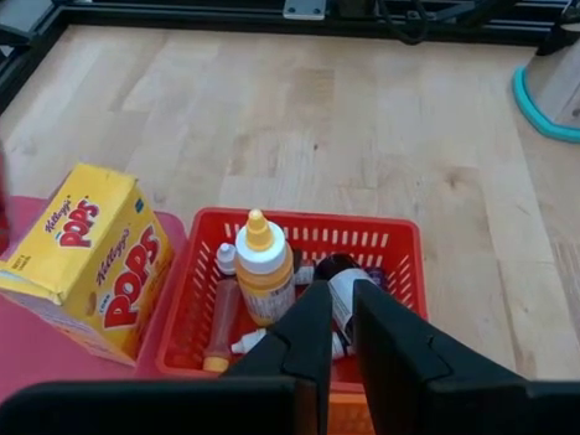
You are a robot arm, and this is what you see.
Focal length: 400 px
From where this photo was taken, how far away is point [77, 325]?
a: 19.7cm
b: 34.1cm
a
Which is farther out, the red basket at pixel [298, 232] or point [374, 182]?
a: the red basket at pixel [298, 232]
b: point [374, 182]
b
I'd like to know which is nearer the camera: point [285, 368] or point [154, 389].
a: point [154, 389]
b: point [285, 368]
a
